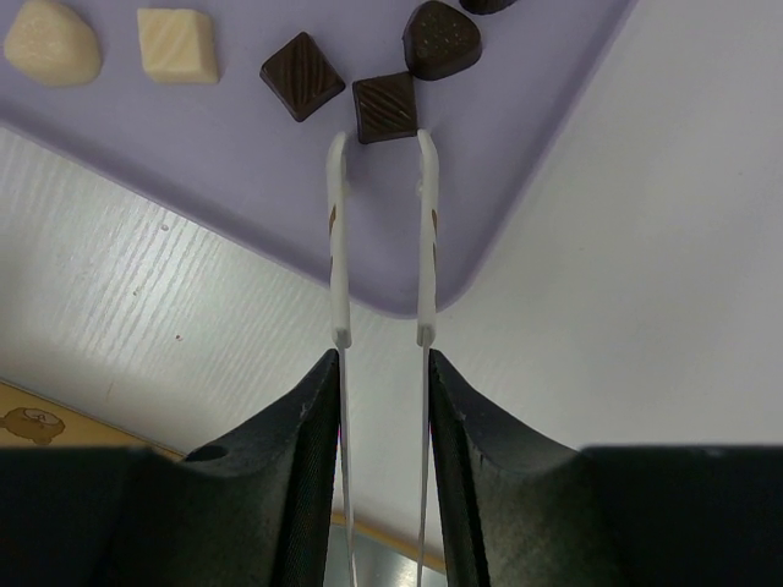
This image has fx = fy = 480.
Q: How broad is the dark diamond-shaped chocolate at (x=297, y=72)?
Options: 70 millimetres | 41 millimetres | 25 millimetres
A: 25 millimetres
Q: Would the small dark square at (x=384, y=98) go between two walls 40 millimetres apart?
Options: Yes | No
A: Yes
